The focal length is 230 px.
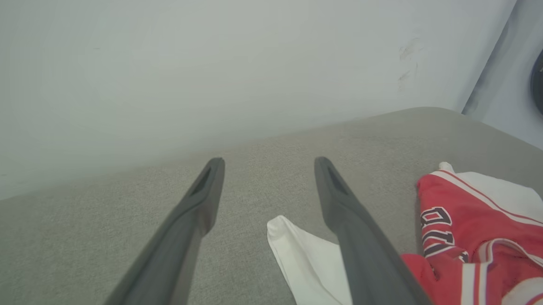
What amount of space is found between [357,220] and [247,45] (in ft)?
1.716

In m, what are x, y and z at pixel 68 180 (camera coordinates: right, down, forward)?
(-0.462, 0.065, 0.516)

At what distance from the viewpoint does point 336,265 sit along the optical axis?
23.4 centimetres

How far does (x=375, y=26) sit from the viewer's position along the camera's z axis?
61.9cm

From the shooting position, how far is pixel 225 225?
0.274 meters

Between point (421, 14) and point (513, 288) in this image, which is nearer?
point (513, 288)

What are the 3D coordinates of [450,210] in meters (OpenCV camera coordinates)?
(0.202, 0.066, 0.248)

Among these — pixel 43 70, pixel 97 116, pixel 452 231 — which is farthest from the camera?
pixel 97 116

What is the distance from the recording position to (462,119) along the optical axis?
543 millimetres

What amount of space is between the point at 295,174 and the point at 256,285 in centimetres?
17.0

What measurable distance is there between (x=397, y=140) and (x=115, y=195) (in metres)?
0.489

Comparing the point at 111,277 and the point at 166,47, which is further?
the point at 166,47

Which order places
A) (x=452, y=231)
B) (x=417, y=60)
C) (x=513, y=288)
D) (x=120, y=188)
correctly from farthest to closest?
(x=417, y=60), (x=120, y=188), (x=452, y=231), (x=513, y=288)

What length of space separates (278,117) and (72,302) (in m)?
0.543

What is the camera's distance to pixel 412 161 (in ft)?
1.248

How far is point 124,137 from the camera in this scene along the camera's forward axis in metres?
0.516

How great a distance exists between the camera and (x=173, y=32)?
44.6cm

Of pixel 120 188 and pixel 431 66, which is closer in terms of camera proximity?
pixel 120 188

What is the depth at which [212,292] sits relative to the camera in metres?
0.215

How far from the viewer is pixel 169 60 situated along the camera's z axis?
18.49 inches

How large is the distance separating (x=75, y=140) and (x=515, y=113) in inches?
61.34

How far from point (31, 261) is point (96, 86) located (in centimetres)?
33.3

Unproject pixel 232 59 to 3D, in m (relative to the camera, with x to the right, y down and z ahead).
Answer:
(-0.089, -0.213, 0.518)
